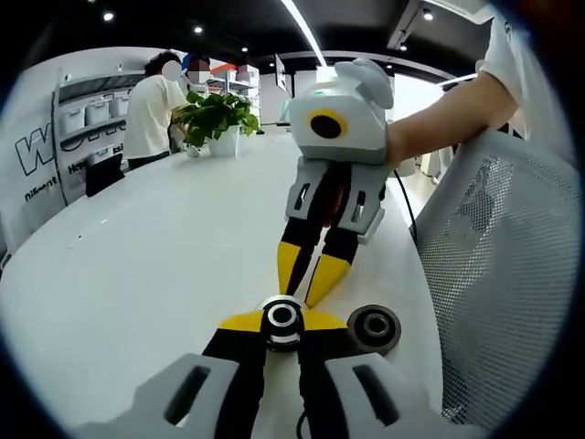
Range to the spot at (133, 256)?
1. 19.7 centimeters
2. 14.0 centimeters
1
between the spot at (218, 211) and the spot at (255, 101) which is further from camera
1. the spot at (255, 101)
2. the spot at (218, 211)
1
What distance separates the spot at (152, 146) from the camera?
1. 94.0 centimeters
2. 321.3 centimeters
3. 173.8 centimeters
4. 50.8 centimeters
1
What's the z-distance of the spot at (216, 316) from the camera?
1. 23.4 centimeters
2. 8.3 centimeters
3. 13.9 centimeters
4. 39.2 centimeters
3
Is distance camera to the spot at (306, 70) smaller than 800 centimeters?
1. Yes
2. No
1
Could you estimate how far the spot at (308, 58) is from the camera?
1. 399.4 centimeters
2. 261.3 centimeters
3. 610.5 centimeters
1
